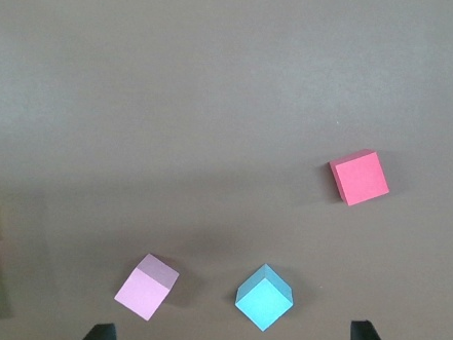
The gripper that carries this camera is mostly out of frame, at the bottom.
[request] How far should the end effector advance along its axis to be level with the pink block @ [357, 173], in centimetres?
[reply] 38.3 cm
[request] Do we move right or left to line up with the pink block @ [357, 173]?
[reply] right
